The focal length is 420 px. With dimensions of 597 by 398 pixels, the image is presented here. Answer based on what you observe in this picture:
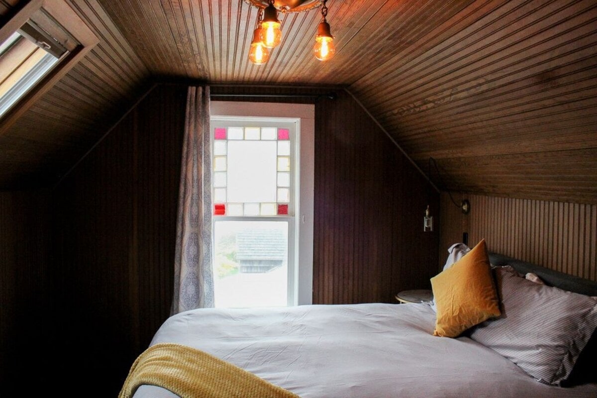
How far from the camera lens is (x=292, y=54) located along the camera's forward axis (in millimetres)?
2732

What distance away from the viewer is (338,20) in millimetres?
2117

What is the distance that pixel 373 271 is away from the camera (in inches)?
146

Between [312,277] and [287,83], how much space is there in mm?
1648

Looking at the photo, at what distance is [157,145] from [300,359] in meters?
2.20

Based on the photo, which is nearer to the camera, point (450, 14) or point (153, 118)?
point (450, 14)

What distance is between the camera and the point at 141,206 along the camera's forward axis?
11.2 ft

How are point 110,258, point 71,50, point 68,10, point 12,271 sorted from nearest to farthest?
point 68,10 → point 71,50 → point 12,271 → point 110,258

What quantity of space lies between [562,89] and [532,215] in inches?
41.1

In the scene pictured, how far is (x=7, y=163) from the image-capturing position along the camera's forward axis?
2.47 m

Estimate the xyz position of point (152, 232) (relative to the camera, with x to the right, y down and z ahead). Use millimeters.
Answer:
(-1181, 267, 3432)

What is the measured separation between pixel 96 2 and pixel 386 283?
2969 millimetres

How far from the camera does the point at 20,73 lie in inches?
80.3

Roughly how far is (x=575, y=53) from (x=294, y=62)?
169 centimetres

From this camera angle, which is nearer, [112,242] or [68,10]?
[68,10]

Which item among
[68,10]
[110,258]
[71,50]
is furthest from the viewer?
[110,258]

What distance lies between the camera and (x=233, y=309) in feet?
8.77

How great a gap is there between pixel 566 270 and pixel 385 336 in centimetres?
112

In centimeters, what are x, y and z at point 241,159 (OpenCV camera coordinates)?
(-49, -34, 363)

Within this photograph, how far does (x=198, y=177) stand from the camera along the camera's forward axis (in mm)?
3338

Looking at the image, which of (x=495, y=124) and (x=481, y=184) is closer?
(x=495, y=124)

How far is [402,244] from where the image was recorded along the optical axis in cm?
373

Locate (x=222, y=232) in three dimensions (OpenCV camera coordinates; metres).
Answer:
(-0.65, 0.29, 3.62)
